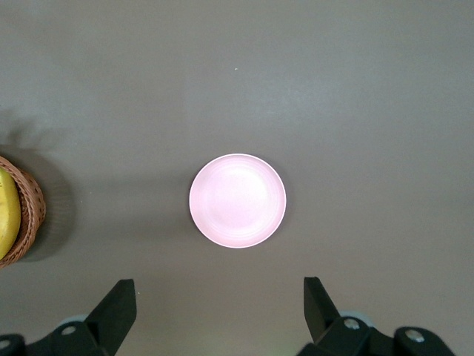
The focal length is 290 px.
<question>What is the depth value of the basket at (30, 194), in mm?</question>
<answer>The basket at (30, 194) sits about 536 millimetres away.</answer>
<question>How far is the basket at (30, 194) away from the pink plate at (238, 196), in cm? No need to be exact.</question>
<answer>They're about 40 centimetres apart.</answer>
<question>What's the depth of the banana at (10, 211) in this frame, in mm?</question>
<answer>Approximately 558 millimetres.</answer>
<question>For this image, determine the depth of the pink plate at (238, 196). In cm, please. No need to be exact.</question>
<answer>I'd say 60 centimetres.</answer>
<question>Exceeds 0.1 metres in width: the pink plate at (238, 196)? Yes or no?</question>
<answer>Yes</answer>
